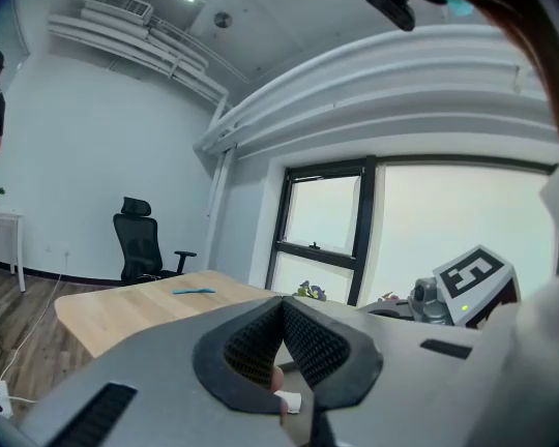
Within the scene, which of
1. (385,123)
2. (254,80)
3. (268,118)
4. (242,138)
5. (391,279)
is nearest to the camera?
(385,123)

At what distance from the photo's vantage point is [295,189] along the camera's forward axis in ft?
5.541

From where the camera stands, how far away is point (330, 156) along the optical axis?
4.347 ft

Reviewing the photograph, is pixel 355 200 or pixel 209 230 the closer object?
pixel 355 200

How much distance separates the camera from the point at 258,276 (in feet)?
5.163

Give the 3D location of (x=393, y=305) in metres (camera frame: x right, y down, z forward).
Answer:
(0.136, 0.098, 0.149)

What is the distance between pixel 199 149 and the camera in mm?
1943

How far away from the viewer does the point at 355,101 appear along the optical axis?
88.5cm

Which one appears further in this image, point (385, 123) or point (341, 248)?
point (341, 248)

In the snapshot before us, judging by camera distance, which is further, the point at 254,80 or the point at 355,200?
the point at 254,80

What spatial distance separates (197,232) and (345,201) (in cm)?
194.1

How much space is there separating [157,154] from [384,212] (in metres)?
2.511

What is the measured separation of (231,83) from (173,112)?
1.011m

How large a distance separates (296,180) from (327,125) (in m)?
0.648

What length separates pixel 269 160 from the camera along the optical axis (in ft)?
5.186

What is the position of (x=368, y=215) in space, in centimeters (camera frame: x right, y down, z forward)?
(67.1, -5.8, 109.4)

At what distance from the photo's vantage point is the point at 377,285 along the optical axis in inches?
41.71

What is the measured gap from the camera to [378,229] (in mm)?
1109

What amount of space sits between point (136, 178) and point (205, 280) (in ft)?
5.583

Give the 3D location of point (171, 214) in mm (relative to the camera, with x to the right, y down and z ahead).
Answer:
(-1404, -113, 1788)

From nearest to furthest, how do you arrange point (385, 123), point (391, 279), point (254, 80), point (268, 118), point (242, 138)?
point (385, 123) < point (391, 279) < point (268, 118) < point (242, 138) < point (254, 80)

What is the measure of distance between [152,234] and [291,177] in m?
1.615

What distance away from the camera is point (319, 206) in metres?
1.478
